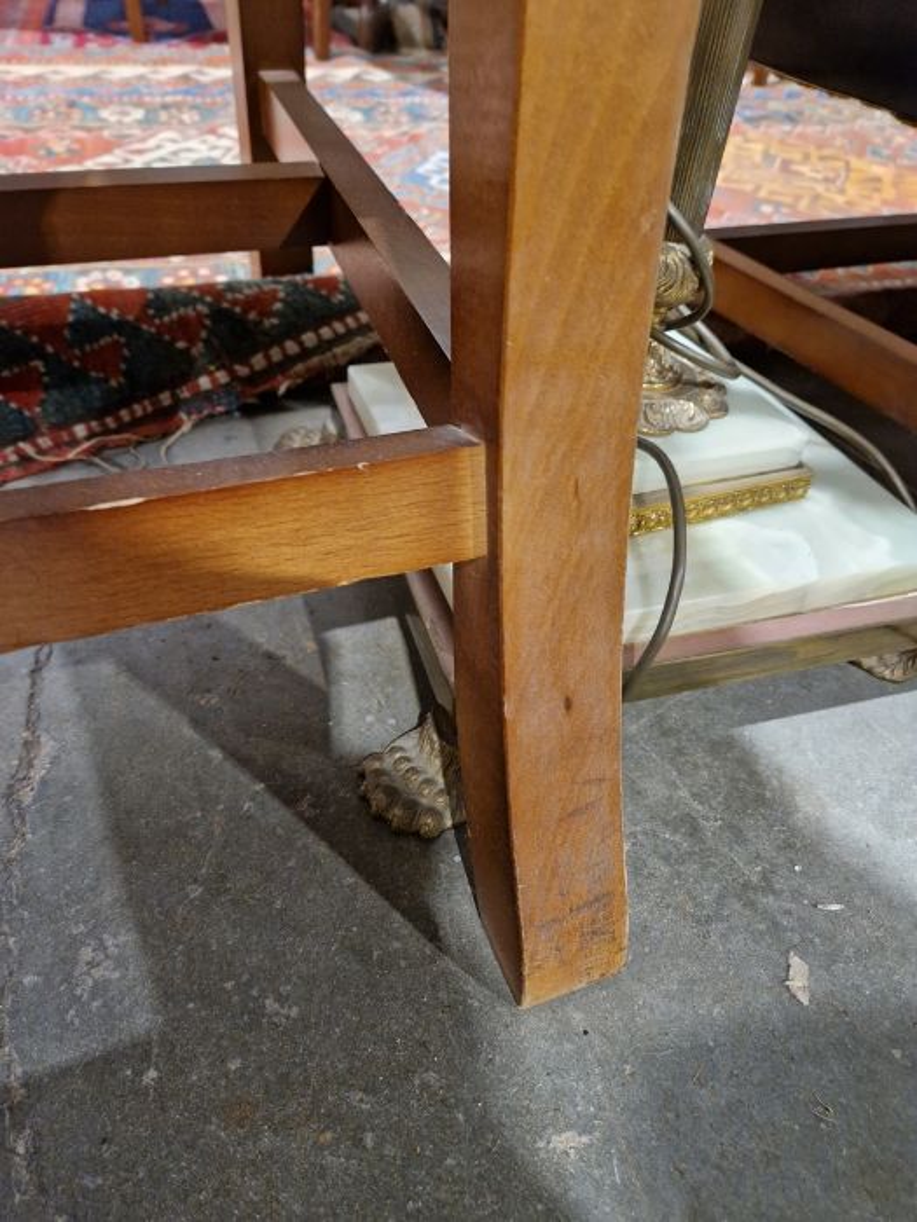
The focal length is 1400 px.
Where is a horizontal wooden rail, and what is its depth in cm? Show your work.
Pixel: (372, 243)
Endpoints: (278, 72), (449, 418)
Size in the image = √((449 - 278)² + (418 - 72)²) = 386 px
True size ≈ 20.0 cm
Distance from the camera = focal length · true size / size in the image = 1400 · 20.0 / 386 = 72.5 cm
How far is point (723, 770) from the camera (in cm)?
84.0
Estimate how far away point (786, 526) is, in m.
0.849
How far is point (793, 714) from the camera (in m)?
0.885
